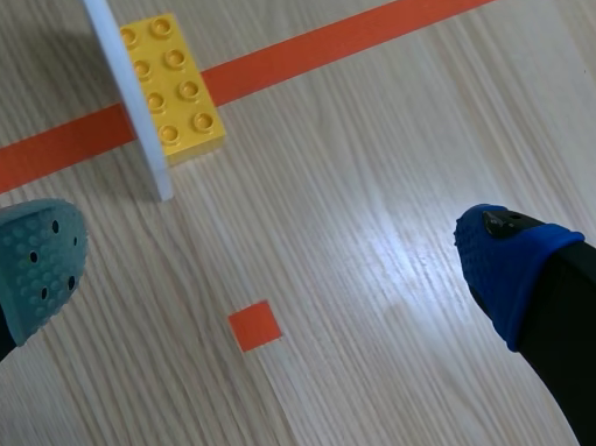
Distance of pixel column 574, row 370 from the lens?
1) 13.2 centimeters
2) 7.8 centimeters
Answer: 2) 7.8 centimeters
is the camera less than 3 centimeters away from pixel column 594, row 303
1) No
2) Yes
Answer: 1) No
If I'm looking through this camera, how far away is pixel column 50, row 96?
1) 33.9 centimeters
2) 22.0 centimeters
Answer: 2) 22.0 centimeters
What distance is the yellow brick seen at column 175, row 84 from the camera at?
1) 48.9 centimeters
2) 31.7 centimeters
3) 75.4 centimeters
4) 20.5 centimeters
Answer: 4) 20.5 centimeters
Depth of pixel column 476, row 438 from the viewer?
1) 35.4 centimeters
2) 54.6 centimeters
3) 22.9 centimeters
Answer: 3) 22.9 centimeters
How far does the camera sit from pixel column 465, row 39?
1) 122.8 centimeters
2) 55.9 centimeters
3) 269.7 centimeters
4) 25.4 centimeters
Answer: 4) 25.4 centimeters
What's the length of the vector from the yellow brick seen at column 175, row 84 to pixel column 223, row 79?
1) 3.4 centimeters
2) 6.7 centimeters
3) 26.4 centimeters
4) 13.3 centimeters
Answer: 1) 3.4 centimeters
How far from the camera would you say pixel column 446, row 352 is?
1) 23.2 centimeters
2) 12.5 centimeters
Answer: 1) 23.2 centimeters
